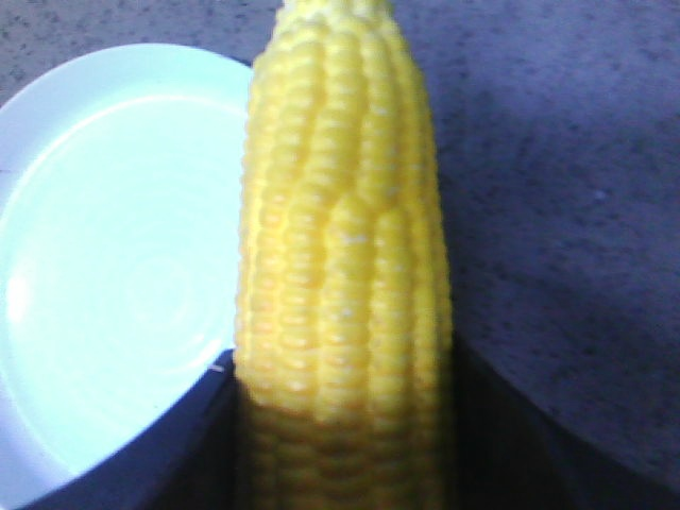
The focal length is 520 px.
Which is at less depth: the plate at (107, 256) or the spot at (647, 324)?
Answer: spot at (647, 324)
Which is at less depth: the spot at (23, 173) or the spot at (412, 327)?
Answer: spot at (412, 327)
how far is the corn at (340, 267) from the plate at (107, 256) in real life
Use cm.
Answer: 14.7
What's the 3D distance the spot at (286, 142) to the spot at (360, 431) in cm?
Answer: 5.7
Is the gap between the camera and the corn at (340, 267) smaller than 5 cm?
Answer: Nope.
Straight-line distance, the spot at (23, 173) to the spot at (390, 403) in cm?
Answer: 19.8
